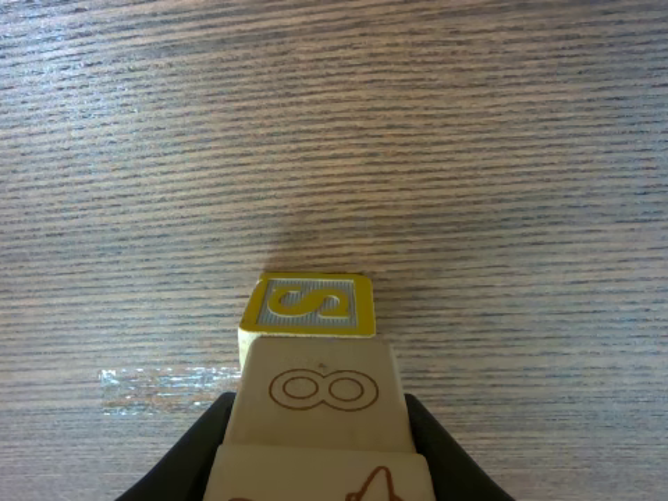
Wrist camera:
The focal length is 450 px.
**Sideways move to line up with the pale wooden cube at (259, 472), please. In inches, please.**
left 0.3 inches

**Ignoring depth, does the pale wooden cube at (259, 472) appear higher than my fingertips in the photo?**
no

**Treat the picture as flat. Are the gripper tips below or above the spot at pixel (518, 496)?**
above

